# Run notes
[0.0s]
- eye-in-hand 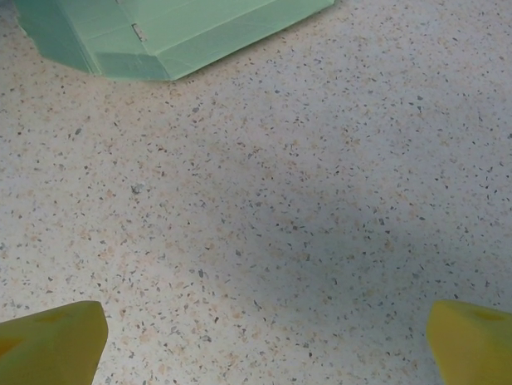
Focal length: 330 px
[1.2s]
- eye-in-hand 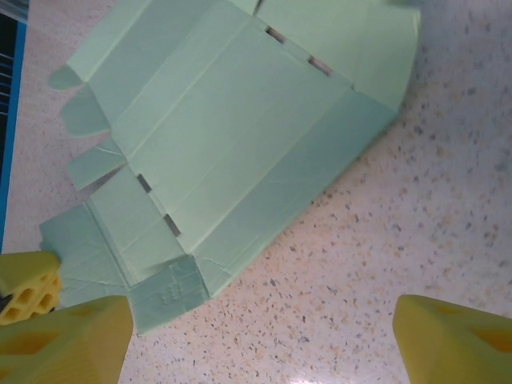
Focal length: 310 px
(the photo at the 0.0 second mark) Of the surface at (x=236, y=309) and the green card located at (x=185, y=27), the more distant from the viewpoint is the green card located at (x=185, y=27).
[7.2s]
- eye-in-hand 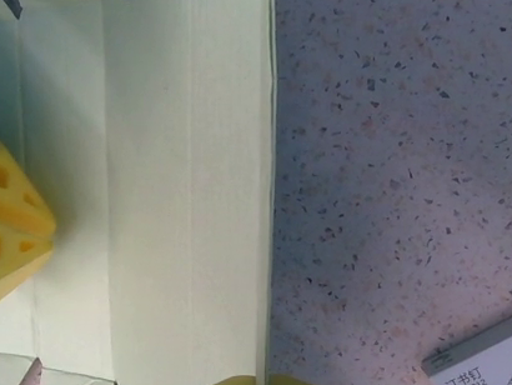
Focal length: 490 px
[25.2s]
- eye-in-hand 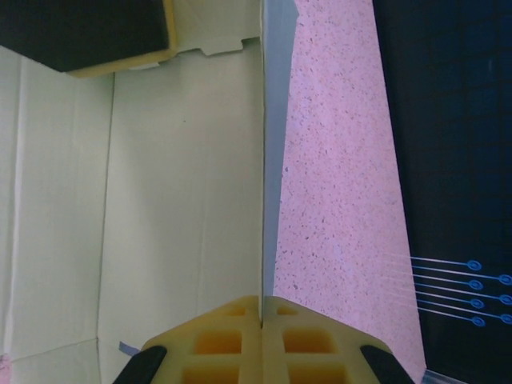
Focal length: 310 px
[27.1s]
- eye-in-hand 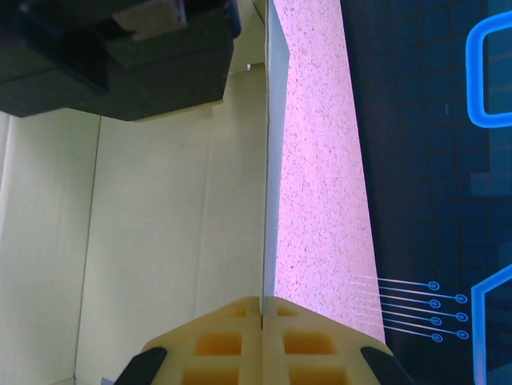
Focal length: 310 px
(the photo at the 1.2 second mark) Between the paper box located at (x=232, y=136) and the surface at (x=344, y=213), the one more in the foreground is the surface at (x=344, y=213).
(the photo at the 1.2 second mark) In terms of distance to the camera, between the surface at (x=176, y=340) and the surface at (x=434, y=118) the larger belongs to the surface at (x=176, y=340).
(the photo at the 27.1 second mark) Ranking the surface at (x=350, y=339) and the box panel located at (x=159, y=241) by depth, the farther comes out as the box panel located at (x=159, y=241).
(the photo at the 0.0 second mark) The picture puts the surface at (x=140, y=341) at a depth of 19.2 centimeters.
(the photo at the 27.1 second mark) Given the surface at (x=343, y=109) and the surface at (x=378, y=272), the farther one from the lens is the surface at (x=378, y=272).
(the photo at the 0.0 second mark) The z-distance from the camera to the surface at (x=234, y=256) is 20.9 centimeters.
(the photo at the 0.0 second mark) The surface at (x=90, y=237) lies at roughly 21.1 centimeters from the camera.
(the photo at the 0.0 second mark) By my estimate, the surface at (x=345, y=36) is 26.6 centimeters from the camera.
